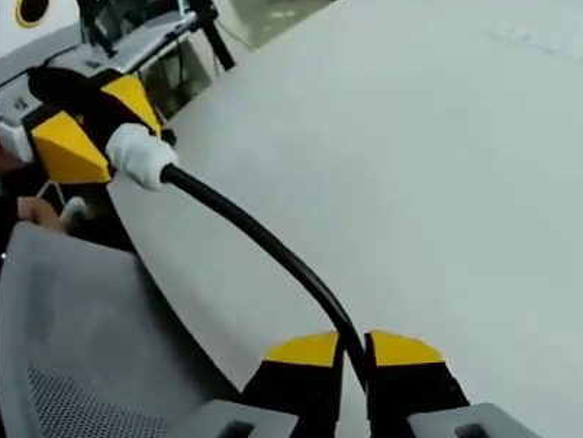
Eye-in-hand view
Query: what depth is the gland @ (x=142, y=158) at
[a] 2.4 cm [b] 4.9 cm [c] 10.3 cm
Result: c
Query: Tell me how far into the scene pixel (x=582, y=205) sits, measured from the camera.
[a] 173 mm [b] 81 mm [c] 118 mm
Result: a
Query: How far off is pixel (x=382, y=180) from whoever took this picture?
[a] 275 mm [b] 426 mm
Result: a
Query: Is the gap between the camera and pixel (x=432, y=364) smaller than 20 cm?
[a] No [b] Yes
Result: b
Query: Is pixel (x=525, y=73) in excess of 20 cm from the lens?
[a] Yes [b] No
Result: a
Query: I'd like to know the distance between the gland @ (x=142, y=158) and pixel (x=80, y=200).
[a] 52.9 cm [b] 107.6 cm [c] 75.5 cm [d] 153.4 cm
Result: b
